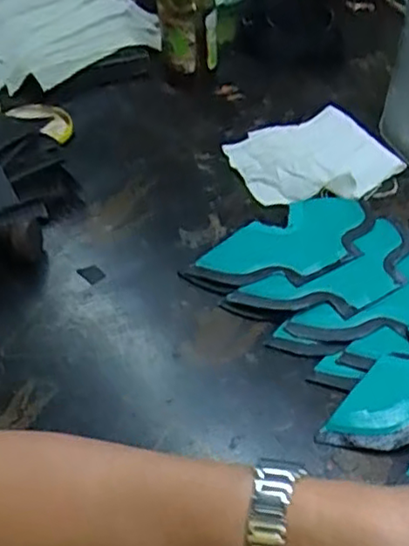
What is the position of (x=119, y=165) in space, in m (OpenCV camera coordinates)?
(-0.079, -0.099, 0.653)

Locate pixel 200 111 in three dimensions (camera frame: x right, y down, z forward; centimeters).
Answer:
(-0.2, -16.6, 71.9)

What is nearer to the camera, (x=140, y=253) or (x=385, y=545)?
(x=385, y=545)

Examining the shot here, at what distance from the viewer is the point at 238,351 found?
49.0 cm

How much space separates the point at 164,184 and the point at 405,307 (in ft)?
0.87

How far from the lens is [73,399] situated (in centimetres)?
46.5

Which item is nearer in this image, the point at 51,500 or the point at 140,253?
the point at 51,500

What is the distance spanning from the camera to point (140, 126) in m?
0.70

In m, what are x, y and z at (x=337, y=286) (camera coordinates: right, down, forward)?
(0.107, 0.011, 0.510)

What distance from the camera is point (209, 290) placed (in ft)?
1.76

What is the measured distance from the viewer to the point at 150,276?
1.825ft

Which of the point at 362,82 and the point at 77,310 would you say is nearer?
the point at 77,310

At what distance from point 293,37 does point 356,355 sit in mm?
437

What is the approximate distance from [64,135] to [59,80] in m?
0.13

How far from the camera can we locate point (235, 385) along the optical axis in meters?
0.47

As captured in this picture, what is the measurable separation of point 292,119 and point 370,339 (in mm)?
306

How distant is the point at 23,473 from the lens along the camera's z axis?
0.984 ft

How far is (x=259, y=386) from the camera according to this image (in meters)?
0.47

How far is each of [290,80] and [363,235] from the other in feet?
0.82

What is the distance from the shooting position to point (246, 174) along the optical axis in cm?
63.5

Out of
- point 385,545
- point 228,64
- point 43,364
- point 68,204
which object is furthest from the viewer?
point 228,64

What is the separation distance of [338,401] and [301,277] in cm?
11.3

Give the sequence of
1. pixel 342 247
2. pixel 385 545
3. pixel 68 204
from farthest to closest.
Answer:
pixel 68 204, pixel 342 247, pixel 385 545
